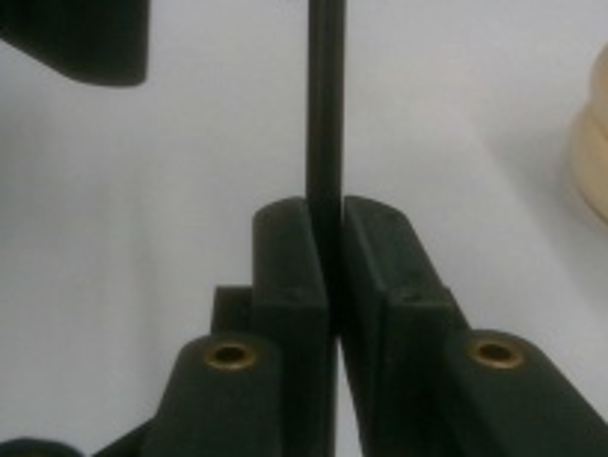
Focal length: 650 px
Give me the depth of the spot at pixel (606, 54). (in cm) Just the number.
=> 26.4
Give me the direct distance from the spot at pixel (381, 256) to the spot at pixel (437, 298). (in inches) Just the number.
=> 0.4
